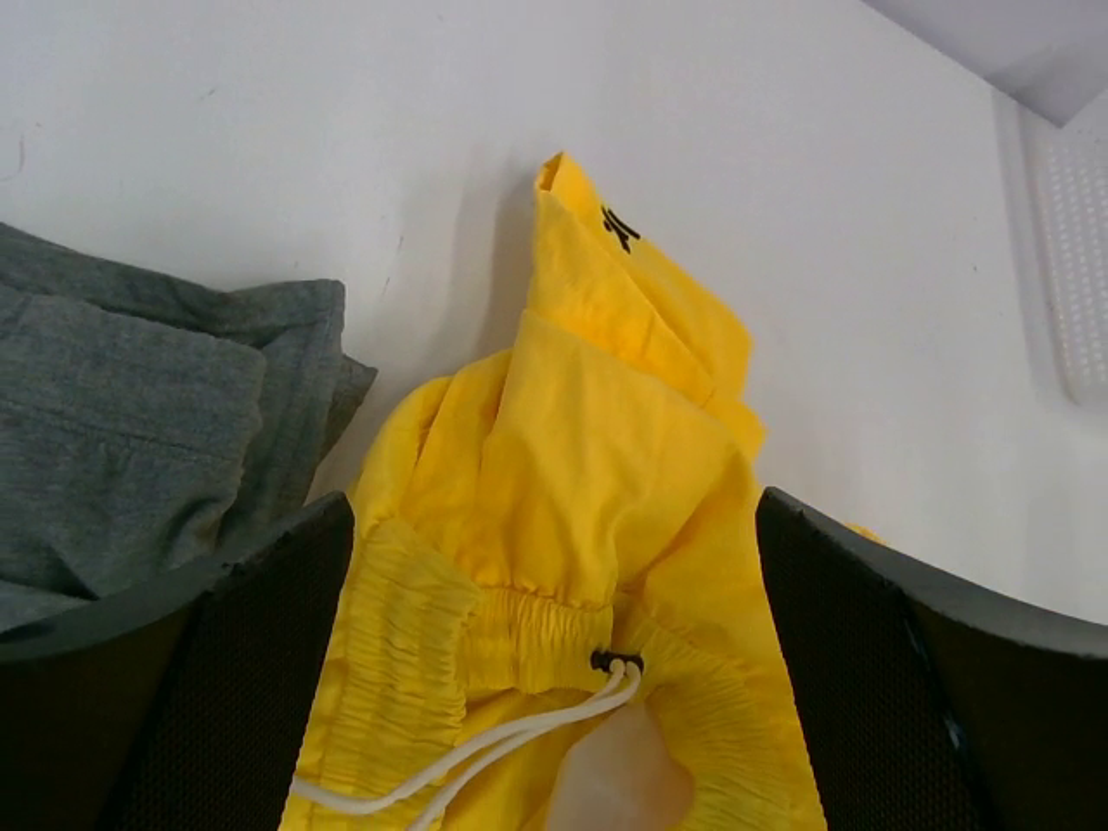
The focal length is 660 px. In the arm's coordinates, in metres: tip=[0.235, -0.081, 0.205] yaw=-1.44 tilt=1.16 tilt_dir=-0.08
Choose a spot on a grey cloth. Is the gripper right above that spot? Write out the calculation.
Grey cloth: at (175, 407)
Where the gripper would land: (403, 542)
Offset right in the picture ≈ -0.089 m
Offset up in the picture ≈ 0.047 m
Picture right, in the arm's axes = (cos(yaw), sin(yaw)) = (cos(-1.44), sin(-1.44)) = (0.130, -0.991)
Picture up, in the arm's axes = (-sin(yaw), cos(yaw)) = (0.991, 0.130)
Move = offset right × picture right + offset up × picture up = -0.089 × (0.130, -0.991) + 0.047 × (0.991, 0.130) = (0.035, 0.094) m
New position = tip + move = (0.235, -0.081) + (0.035, 0.094) = (0.270, 0.013) m
Distance to move = √(0.035² + 0.094²) = 0.100 m
Lined up (within 0.02 m)? 0.100 ≥ 0.02, so no
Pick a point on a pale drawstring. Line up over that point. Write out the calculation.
Pale drawstring: at (513, 734)
Where the gripper would land: (403, 542)
Offset right in the picture ≈ 0.053 m
Offset up in the picture ≈ -0.082 m
Picture right, in the arm's axes = (cos(yaw), sin(yaw)) = (cos(-1.44), sin(-1.44)) = (0.130, -0.991)
Picture up, in the arm's axes = (-sin(yaw), cos(yaw)) = (0.991, 0.130)
Move = offset right × picture right + offset up × picture up = 0.053 × (0.130, -0.991) + (-0.082) × (0.991, 0.130) = (-0.074, -0.063) m
New position = tip + move = (0.235, -0.081) + (-0.074, -0.063) = (0.161, -0.144) m
Distance to move = √((-0.074)² + (-0.063)²) = 0.097 m
Lined up before moving (within 0.02 m)? 0.097 ≥ 0.02, so no
